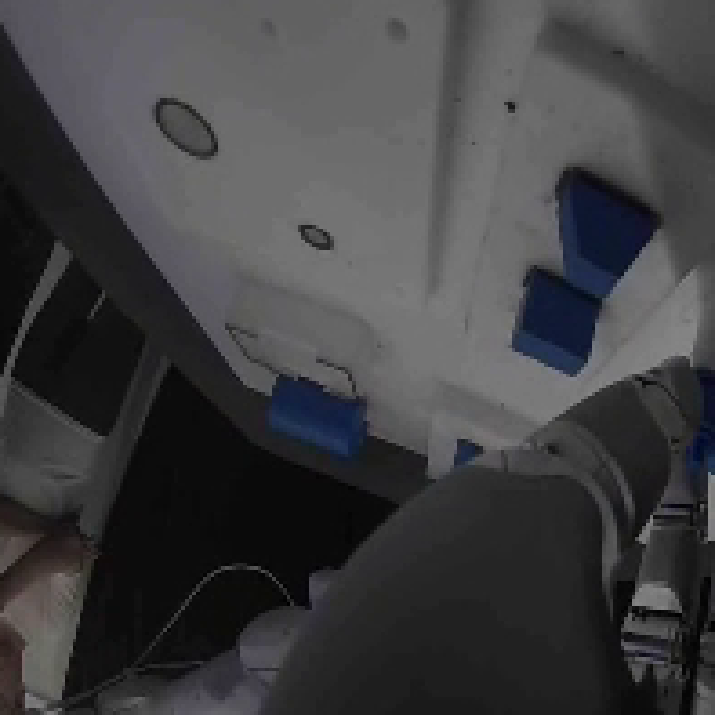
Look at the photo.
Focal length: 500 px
### Pick the farther one: the surface at column 226, row 241 or the surface at column 321, row 226.
the surface at column 226, row 241

### Depth difference? the surface at column 255, row 346 vs. the surface at column 636, row 70. Report lengths in millimetres.
175 mm

### Find the distance between the surface at column 223, row 136 and the surface at column 600, row 27. Report lengths in millimetres.
102 mm

### Distance of the surface at column 408, row 237 from the lens (millimetres)?
147 mm

### Which is farther out, the surface at column 600, row 27 or the surface at column 223, row 136?
the surface at column 223, row 136

